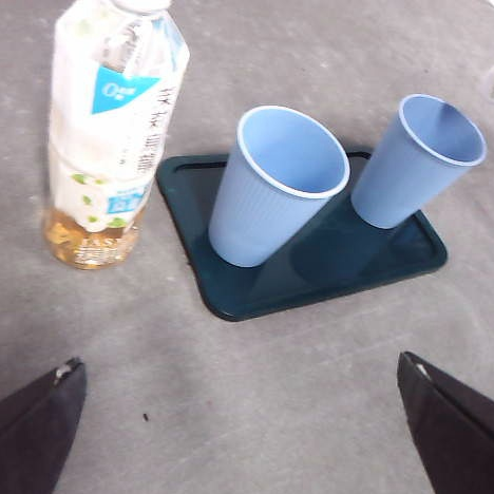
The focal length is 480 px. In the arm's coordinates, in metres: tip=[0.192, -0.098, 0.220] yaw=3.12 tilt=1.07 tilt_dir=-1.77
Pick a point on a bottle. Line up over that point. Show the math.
Bottle: at (121, 52)
Spot straight below the gripper: below the picture
Gap right in the picture ≈ -0.053 m
Gap up in the picture ≈ 0.155 m
Picture right, in the arm's axes = (cos(yaw), sin(yaw)) = (cos(3.12), sin(3.12)) = (-1.000, 0.022)
Picture up, in the arm's axes = (-sin(yaw), cos(yaw)) = (-0.022, -1.000)
Move = gap right * picture right + gap up * picture up = -0.053 * (-1.000, 0.022) + 0.155 * (-0.022, -1.000) = (0.050, -0.156) m
Goal = tip + move = (0.192, -0.098) + (0.050, -0.156) = (0.242, -0.254) m
Distance to move = sqrt(0.050^2 + (-0.156)^2) = 0.164 m
Lined up already (within 0.02 m)? 0.164 >= 0.02, so no
